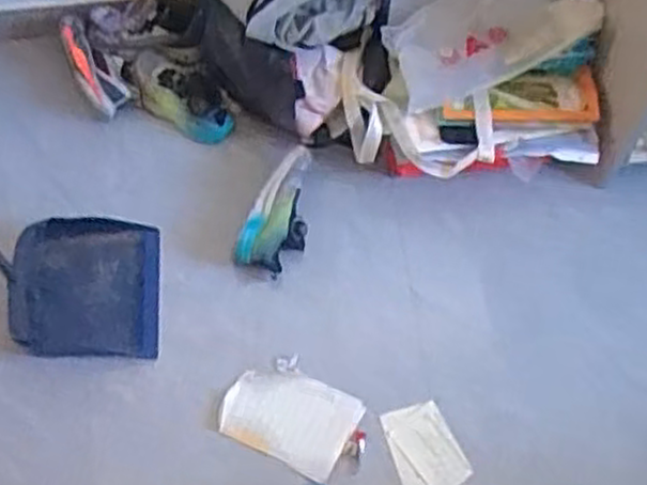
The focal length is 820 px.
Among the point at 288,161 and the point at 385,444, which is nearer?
the point at 385,444

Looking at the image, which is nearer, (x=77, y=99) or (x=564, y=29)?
(x=564, y=29)

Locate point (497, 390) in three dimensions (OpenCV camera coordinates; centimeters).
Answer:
(27.7, 23.6, 130.4)

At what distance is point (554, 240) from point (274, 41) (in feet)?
1.918

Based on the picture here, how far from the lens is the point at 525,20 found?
134.2 centimetres

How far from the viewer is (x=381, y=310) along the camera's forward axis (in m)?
1.346

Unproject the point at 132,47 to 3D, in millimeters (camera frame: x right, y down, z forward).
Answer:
(-355, -360, 1509)

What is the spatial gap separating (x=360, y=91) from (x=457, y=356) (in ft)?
1.547

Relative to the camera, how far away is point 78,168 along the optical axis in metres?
1.451

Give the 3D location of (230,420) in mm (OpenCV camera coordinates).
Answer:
(-146, 280, 1266)

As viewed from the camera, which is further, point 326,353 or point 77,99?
point 77,99

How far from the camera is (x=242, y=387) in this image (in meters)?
1.286

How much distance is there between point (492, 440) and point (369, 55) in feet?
2.195

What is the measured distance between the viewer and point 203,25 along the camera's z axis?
1450mm

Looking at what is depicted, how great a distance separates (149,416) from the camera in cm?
127.1

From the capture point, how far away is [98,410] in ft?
4.161

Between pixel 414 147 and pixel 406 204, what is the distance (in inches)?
4.33

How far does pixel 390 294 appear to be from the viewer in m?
1.359

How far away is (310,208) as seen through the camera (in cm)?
139.2

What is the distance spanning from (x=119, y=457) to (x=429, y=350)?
20.47 inches

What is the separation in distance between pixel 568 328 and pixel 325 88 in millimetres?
575
